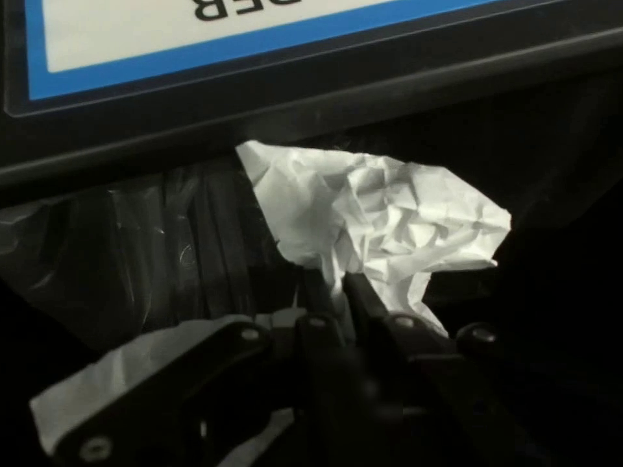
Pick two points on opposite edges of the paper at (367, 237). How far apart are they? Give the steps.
Real size ≈ 8.2 cm
Edges: (268, 224), (492, 254)
Size in the image = √((492 - 268)² + (254 - 224)²) = 226 px
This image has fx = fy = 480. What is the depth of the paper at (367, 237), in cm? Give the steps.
Distance = focal length × real size / size in the image = 480 × 8.2 / 226 = 17.4 cm
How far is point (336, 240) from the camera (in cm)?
16.1
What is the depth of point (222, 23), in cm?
17.2
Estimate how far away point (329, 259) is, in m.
0.16
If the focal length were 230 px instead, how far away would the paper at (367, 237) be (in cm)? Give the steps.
Distance = focal length × real size / size in the image = 230 × 8.2 / 226 = 8.3 cm
